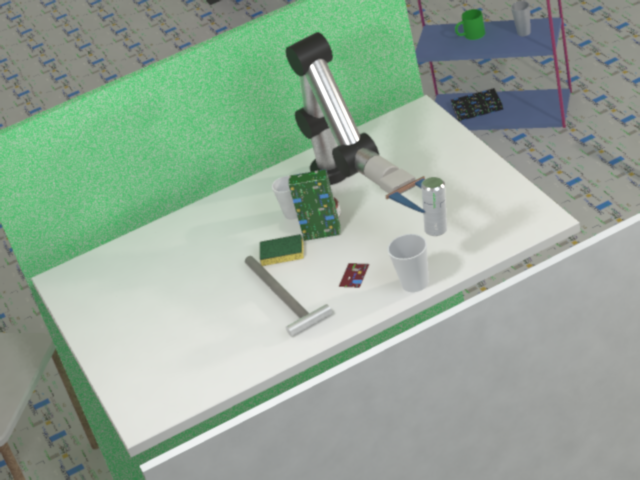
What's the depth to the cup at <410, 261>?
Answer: approximately 3.30 metres
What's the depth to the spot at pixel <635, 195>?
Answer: approximately 4.94 metres
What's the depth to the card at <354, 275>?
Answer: approximately 3.47 metres
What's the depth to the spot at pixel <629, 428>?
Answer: approximately 3.49 metres
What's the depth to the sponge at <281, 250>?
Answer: approximately 3.56 metres
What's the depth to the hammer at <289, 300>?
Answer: approximately 3.41 metres
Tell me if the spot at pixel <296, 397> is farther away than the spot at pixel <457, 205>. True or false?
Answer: false
